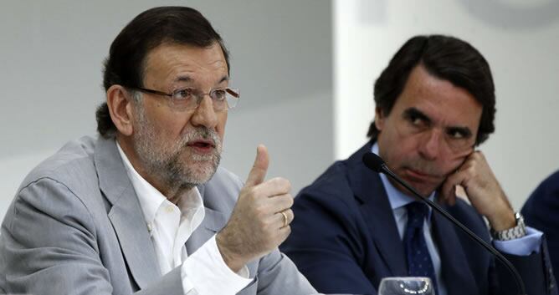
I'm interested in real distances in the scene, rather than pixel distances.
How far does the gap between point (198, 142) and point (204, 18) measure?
12.0 inches

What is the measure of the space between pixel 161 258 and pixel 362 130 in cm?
409

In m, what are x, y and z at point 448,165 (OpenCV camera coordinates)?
(0.48, 0.05, 5.84)

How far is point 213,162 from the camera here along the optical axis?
14.5 feet

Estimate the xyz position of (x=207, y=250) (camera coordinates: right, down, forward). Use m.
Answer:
(-0.14, 0.20, 3.91)

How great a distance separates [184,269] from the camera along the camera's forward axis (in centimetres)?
386

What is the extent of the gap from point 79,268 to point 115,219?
378 millimetres

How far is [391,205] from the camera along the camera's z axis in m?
5.66

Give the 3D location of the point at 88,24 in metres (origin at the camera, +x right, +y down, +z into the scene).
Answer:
(-0.70, -0.45, 7.54)

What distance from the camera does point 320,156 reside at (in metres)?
8.33

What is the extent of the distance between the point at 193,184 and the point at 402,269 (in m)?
1.18

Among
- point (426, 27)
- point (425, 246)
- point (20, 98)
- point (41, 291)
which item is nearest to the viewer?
point (41, 291)

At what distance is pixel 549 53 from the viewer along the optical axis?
9117mm

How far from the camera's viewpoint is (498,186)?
5965 mm

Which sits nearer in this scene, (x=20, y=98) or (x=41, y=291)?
(x=41, y=291)

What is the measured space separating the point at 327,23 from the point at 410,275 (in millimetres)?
2884

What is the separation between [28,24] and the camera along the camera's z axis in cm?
733

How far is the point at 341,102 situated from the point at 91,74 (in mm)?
1267

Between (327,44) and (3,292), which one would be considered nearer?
(3,292)

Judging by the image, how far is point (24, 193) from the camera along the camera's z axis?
412 cm

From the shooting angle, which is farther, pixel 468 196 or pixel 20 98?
pixel 20 98

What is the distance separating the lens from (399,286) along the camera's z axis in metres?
3.70

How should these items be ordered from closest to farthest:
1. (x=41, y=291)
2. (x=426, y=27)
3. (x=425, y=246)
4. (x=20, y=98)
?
(x=41, y=291)
(x=425, y=246)
(x=20, y=98)
(x=426, y=27)
